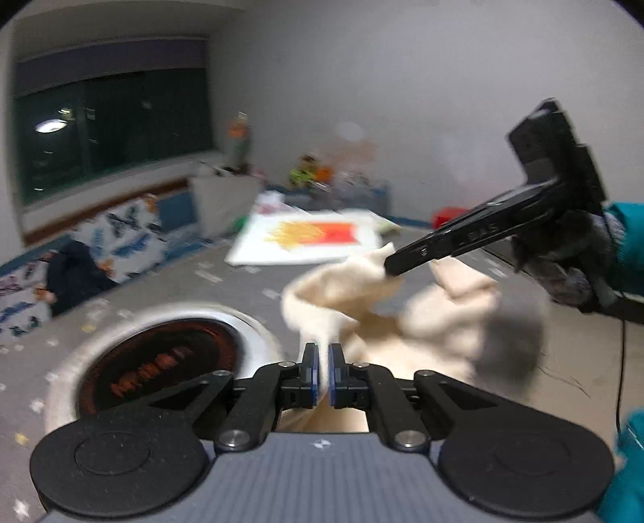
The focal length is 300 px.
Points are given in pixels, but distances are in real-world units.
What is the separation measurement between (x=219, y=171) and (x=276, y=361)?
2.098 metres

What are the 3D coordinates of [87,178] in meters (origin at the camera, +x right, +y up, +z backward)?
(-1.969, 0.838, -1.831)

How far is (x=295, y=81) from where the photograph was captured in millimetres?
1887

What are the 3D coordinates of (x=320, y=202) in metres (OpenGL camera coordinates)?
(-0.013, 0.476, -1.856)

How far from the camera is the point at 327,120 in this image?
187.3 cm

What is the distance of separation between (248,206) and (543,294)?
1.952m

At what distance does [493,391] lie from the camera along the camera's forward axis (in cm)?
21.5

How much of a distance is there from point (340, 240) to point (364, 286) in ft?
1.045

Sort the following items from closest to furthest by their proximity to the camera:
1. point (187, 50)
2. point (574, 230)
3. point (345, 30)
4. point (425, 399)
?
point (425, 399)
point (574, 230)
point (345, 30)
point (187, 50)

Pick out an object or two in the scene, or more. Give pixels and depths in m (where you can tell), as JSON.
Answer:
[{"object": "teal sleeve", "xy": [626, 250]}, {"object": "soft cream garment", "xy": [423, 322], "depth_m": 0.309}, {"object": "round black cooktop", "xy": [169, 362], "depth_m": 0.306}]

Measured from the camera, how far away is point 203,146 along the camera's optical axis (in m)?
2.657

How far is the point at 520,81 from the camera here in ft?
3.311

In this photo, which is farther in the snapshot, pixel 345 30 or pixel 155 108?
pixel 155 108

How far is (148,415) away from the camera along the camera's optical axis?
0.061 meters

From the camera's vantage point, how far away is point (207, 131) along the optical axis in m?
2.638

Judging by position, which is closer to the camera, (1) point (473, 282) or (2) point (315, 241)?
(1) point (473, 282)

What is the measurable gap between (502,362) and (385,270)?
0.149 m

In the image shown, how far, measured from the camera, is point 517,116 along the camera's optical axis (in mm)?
1110
